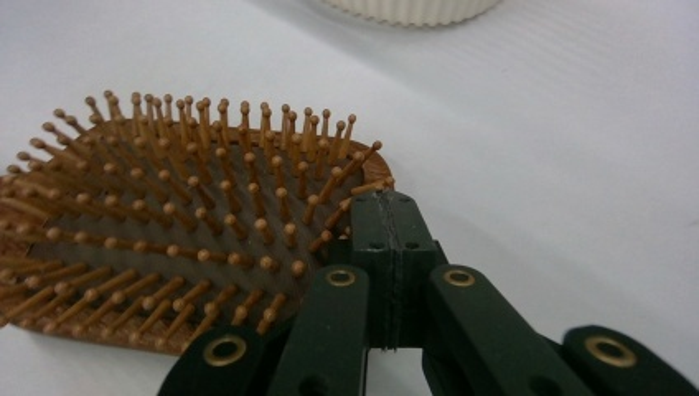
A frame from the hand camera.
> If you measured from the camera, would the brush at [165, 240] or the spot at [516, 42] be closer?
The brush at [165, 240]
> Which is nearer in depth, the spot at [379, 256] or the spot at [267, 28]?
The spot at [379, 256]
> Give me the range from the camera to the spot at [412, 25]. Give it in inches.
Roughly 7.6 in
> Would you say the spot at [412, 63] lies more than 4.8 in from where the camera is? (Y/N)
Y
